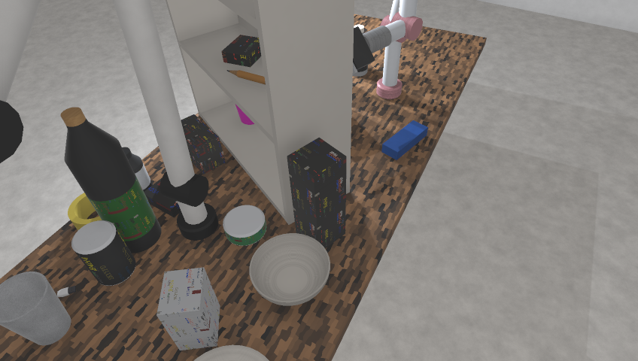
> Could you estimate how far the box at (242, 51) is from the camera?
0.883 m.
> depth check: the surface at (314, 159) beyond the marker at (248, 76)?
No.
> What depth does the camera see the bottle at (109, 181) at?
0.695 m.
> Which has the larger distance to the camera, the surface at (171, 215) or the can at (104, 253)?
The surface at (171, 215).
